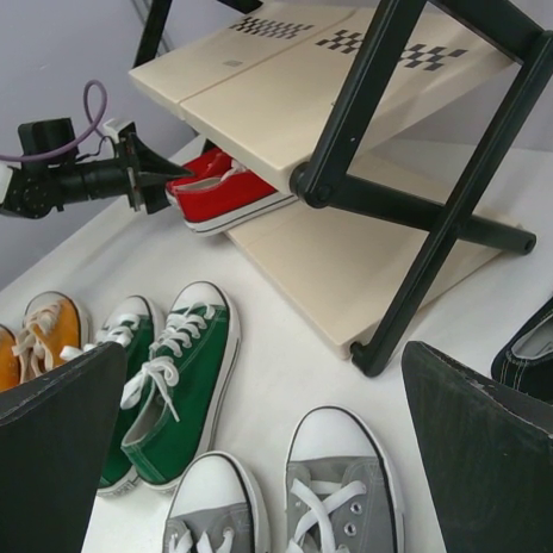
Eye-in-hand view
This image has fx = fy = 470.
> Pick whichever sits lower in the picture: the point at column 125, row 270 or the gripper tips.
the gripper tips
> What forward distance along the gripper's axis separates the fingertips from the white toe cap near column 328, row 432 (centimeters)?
approximately 7.4 cm
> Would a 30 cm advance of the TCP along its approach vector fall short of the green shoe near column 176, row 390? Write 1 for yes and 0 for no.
0
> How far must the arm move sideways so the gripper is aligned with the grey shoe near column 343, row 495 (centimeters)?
right by 5.2 cm
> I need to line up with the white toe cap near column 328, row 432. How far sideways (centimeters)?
right by 4.8 cm
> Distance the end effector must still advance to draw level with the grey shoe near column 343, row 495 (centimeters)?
approximately 1.8 cm
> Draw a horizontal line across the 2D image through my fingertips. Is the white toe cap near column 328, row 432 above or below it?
below
